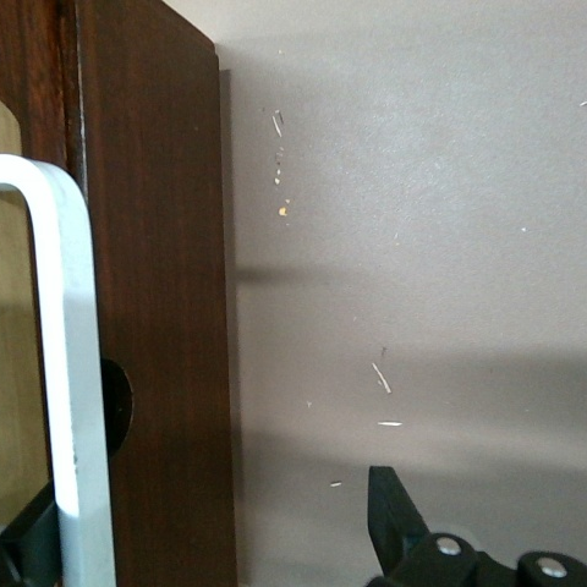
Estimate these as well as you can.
Question: The handle right of the gripper? Answer yes or no.
Answer: no

Question: How big a vertical shift, in the tool frame, aims the gripper at the handle (millimeters)? Number only. Use signs: + is up.
Answer: 92

